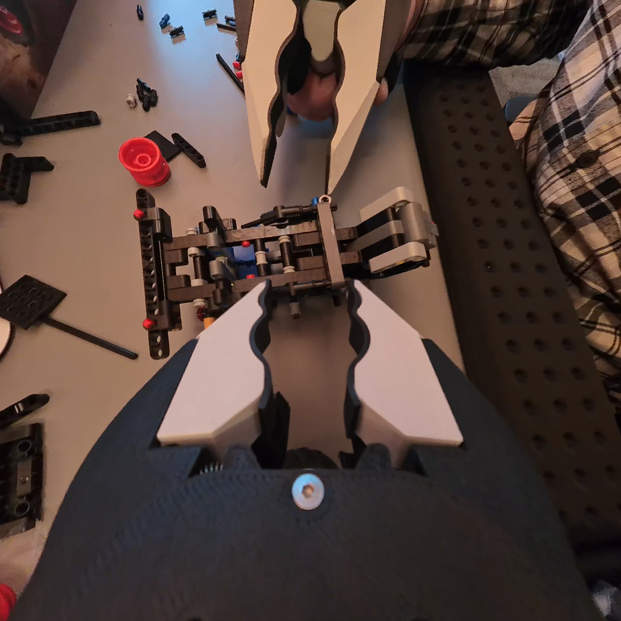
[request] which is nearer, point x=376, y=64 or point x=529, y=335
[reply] Point x=376, y=64
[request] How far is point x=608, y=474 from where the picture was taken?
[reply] 0.174 m
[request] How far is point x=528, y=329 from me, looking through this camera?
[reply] 0.200 m
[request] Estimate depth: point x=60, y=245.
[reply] 0.201 m
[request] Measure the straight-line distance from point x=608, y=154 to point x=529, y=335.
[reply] 0.141 m
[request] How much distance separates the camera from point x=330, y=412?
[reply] 0.187 m
